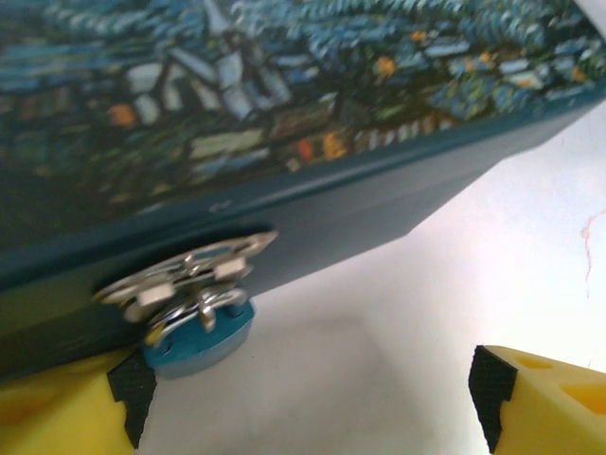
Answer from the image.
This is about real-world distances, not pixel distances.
The distance of the point at (180, 307) from the point at (323, 284) is about 5.5cm.
The distance from the camera to the point at (180, 307) comes out to 7.2cm.
The segment joining the point at (416, 259) and the point at (459, 291) has a length of 1.9cm.
Relative to the camera, the point at (555, 427) sits at a depth of 6.3cm.
A straight line from the point at (401, 442) to the point at (555, 427) would be 5.3cm long.
